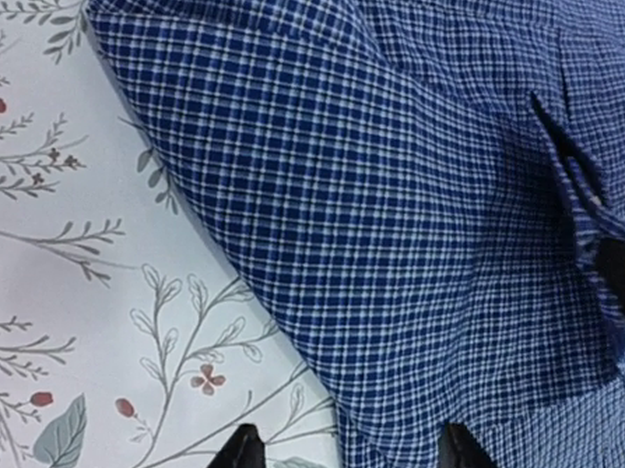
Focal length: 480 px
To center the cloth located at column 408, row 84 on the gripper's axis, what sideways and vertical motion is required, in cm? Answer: 2.1 centimeters to the right, then 5.2 centimeters up.
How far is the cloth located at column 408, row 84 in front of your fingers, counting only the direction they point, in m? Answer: 0.116 meters.
